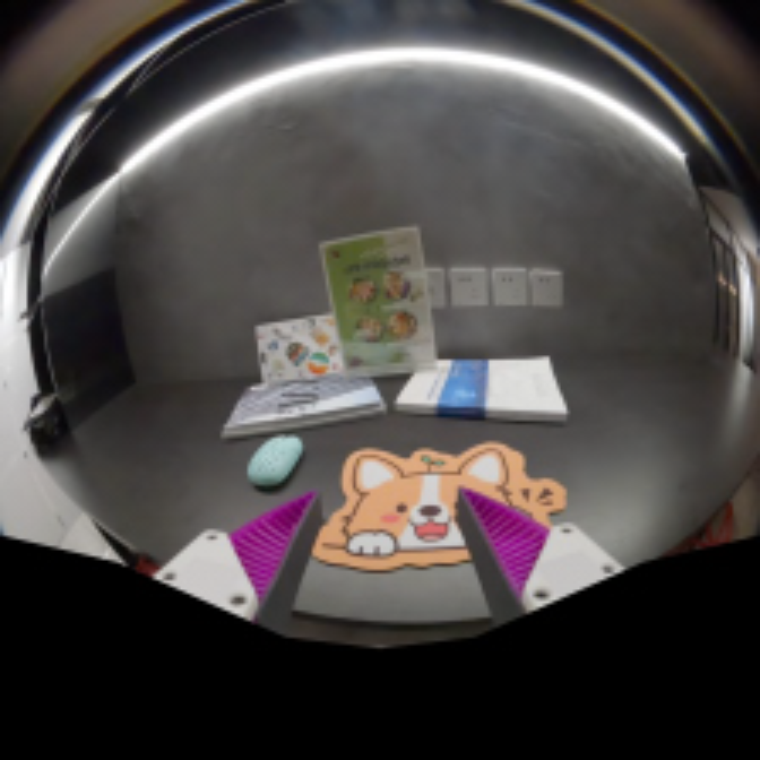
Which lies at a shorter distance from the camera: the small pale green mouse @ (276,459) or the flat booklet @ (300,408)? The small pale green mouse.
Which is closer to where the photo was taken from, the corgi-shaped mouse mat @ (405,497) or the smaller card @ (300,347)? The corgi-shaped mouse mat.
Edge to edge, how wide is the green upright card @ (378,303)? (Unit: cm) About 19.6 cm.
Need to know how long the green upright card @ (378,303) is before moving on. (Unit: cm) About 30.3 cm.
